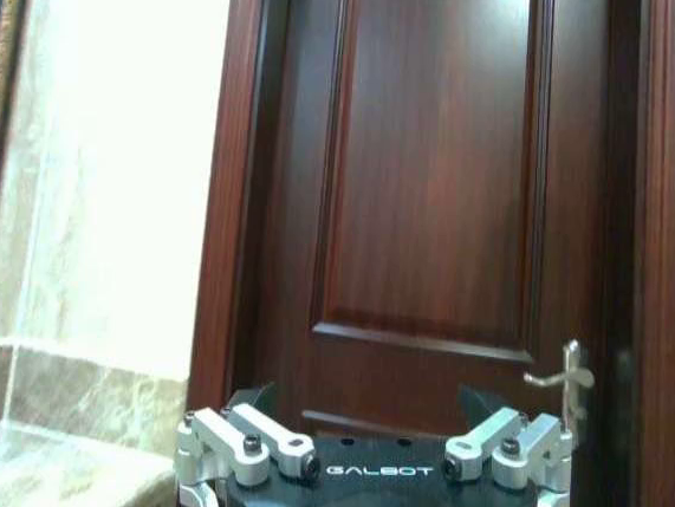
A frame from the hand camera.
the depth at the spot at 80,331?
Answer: 76.0 cm
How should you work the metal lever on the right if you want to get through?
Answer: Grip the lever gently, turn it downward until the latch releases, then try pushing or pulling without forcing it.
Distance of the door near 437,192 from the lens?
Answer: 77.1 cm
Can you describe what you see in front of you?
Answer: I'm facing a closed, dark reddish-brown wooden door with raised panels and a metal lever handle on its right side. To the left is a stone-look wall that is brightly lit near the door frame. The fingers of my gripper are visible at the bottom of the view.
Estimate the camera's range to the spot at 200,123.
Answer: 77.4 cm
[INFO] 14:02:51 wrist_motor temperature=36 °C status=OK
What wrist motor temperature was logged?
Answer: 36 °C
